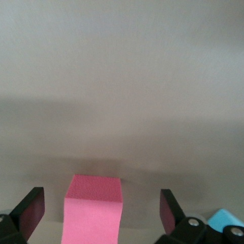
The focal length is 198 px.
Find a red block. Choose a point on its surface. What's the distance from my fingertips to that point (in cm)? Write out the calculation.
Where the fingertips would meet: at (102, 198), depth ~ 16.4 cm
Red block: at (92, 208), depth ~ 15.3 cm
Ahead = object depth - fingertip depth = 15.3 - 16.4 = -1.1 cm
Right of the fingertips ~ -0.7 cm
Down from the fingertips ~ 0.4 cm
Distance = sqrt(ahead**2 + right**2 + down**2) = sqrt((-1.1)**2 + (-0.7)**2 + 0.4**2) = 1.4 cm
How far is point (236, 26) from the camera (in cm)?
15.3
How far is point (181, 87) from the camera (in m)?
0.17
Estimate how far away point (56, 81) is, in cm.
16.5
